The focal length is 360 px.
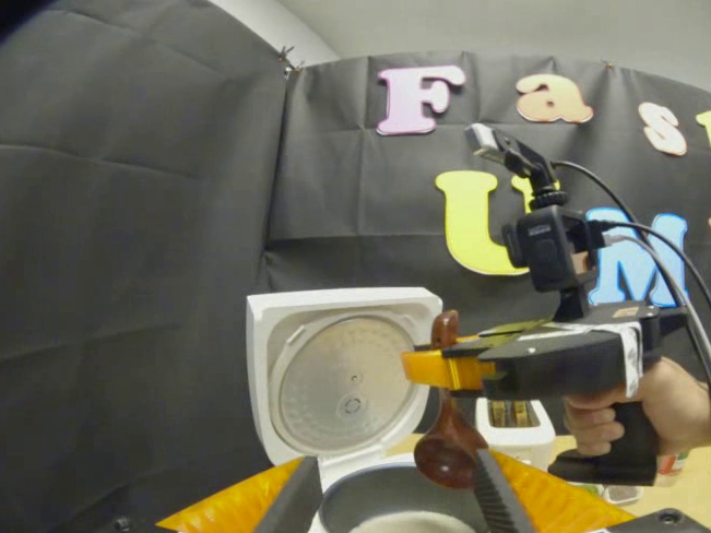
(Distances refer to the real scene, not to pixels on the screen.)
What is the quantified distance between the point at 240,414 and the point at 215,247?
1.713 ft

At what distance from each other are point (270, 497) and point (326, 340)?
273 millimetres

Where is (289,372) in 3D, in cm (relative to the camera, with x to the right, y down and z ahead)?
(-7.2, 12.7, 35.1)

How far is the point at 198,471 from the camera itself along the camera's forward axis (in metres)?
0.681

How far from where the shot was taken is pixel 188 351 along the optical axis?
0.765 metres

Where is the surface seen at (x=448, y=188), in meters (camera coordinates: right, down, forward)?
(0.259, -0.260, 0.954)

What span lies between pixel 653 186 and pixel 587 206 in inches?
10.90

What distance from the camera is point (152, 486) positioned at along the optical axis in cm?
55.7

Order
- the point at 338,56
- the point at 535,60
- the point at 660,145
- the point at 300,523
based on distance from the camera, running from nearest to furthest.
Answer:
the point at 300,523
the point at 660,145
the point at 535,60
the point at 338,56

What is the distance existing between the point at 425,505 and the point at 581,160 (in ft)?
3.571

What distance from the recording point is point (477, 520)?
33.5 centimetres

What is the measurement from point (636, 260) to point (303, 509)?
1.067 m

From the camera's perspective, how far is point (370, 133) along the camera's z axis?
3.460ft

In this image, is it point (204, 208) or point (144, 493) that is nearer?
point (144, 493)

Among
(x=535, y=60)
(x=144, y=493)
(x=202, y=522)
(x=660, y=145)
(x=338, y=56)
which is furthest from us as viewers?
(x=338, y=56)

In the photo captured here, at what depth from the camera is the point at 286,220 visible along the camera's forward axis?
1072mm

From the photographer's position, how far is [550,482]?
86 millimetres

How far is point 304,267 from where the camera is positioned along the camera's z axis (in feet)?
3.401

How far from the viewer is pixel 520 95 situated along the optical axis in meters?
0.944

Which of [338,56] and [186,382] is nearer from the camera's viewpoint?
[186,382]

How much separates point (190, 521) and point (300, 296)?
0.908 ft

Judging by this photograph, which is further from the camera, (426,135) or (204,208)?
(426,135)

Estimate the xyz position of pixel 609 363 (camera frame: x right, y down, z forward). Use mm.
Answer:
(115, 47, 121)
